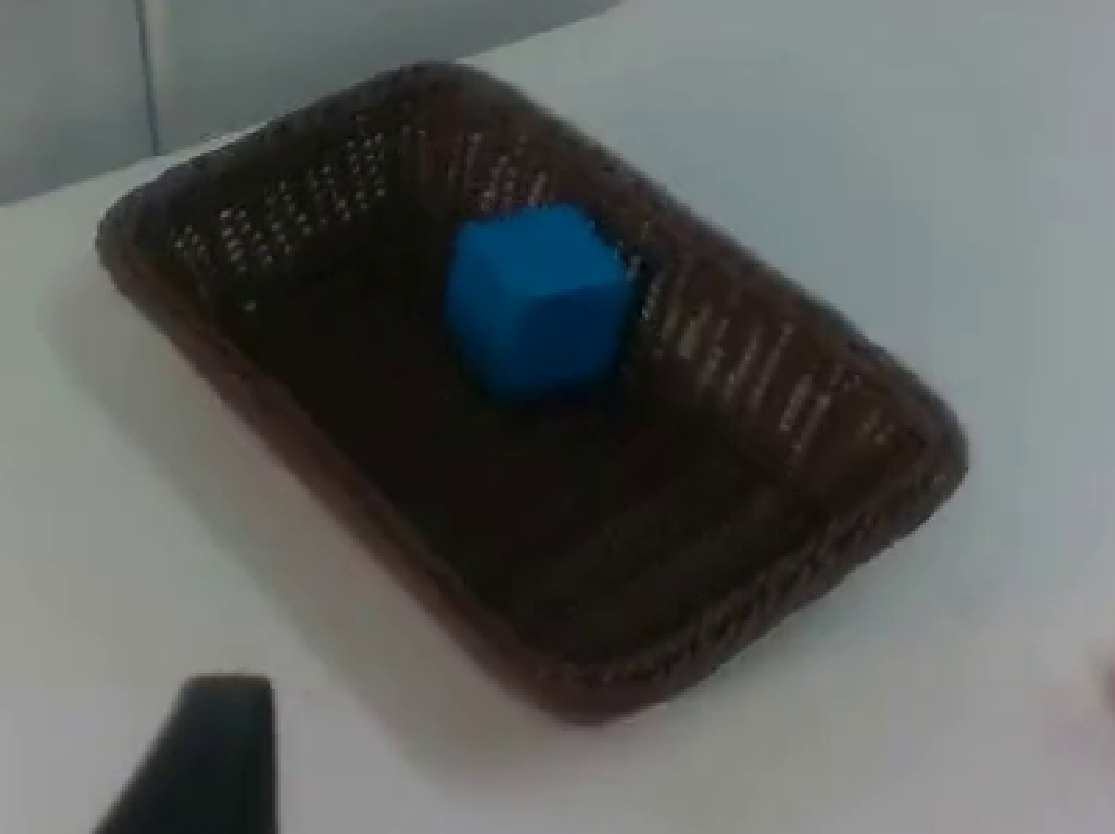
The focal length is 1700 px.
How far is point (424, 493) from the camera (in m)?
0.62
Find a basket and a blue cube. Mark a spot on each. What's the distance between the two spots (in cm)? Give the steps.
Basket: pixel (610, 537), depth ≈ 60.7 cm
Blue cube: pixel (538, 287), depth ≈ 62.2 cm
Gap in the image plane ≈ 9.2 cm
Depth gap = 62.2 - 60.7 = 1.5 cm
Straight-line distance = √(gap in the image plane² + depth gap²) = √(9.2² + 1.5²) = 9.3 cm
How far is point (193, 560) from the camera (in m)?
0.62
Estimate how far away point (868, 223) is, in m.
0.75
